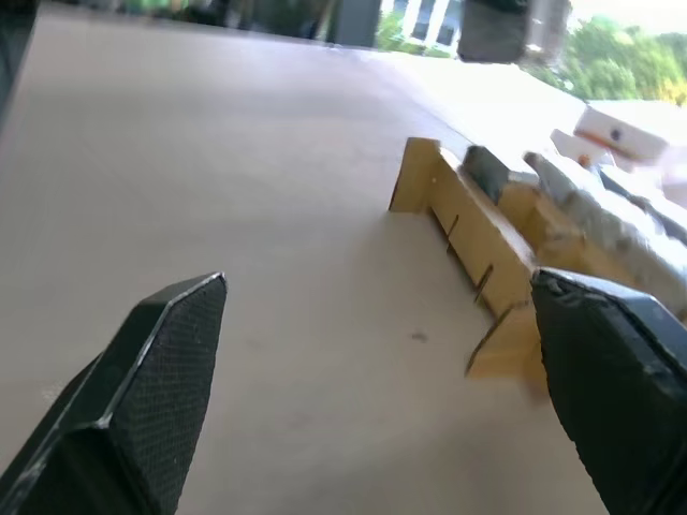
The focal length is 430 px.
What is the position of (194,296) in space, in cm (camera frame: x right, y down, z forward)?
(-2.8, 0.9, 8.4)

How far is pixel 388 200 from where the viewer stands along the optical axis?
11.58 inches

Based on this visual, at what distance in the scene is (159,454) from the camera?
0.066 m

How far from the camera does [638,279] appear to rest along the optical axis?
0.604 feet

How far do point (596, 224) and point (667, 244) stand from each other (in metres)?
0.029

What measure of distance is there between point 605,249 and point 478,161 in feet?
0.281

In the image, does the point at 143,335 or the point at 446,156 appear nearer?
the point at 143,335

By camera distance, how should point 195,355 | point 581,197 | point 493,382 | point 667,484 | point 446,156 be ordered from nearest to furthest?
1. point 667,484
2. point 195,355
3. point 493,382
4. point 581,197
5. point 446,156

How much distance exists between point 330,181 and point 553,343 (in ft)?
0.770

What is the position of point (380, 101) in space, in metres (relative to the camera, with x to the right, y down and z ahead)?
(0.050, -0.177, 0.500)

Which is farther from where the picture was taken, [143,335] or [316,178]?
[316,178]

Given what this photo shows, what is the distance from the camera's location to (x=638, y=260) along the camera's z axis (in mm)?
186

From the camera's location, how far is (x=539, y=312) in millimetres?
95

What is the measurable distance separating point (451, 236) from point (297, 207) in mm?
97

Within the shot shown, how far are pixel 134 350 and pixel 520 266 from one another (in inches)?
6.53

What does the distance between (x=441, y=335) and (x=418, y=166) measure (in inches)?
4.62

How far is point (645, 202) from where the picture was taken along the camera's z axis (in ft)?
0.718

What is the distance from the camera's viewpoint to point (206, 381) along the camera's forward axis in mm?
88

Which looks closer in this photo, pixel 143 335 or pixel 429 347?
pixel 143 335

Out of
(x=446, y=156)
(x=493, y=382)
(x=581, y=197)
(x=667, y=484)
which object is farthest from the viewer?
(x=446, y=156)

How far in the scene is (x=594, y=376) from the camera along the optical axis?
73mm

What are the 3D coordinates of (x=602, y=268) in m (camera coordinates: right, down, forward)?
(0.122, 0.008, 0.195)

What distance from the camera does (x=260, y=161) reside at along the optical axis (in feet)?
1.048
